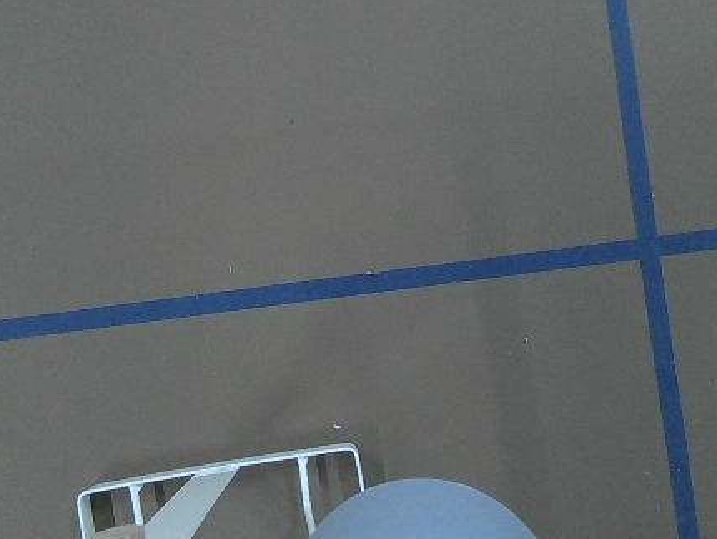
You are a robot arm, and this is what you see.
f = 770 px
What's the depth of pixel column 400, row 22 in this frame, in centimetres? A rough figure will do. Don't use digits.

Thirty-nine centimetres.

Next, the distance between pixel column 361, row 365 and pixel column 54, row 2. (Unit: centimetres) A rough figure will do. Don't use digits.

Twenty-three centimetres.

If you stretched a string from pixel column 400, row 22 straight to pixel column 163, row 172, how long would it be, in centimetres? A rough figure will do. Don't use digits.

Fourteen centimetres.

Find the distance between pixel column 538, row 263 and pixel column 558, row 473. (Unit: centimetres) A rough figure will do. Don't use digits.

Ten centimetres.

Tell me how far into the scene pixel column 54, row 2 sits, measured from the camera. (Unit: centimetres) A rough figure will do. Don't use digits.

Thirty-eight centimetres.

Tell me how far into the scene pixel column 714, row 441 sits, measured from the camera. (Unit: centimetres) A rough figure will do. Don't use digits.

Thirty-seven centimetres.

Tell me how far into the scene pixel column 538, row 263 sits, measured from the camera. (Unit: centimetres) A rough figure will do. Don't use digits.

Thirty-eight centimetres.

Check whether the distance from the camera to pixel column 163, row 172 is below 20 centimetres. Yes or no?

No.

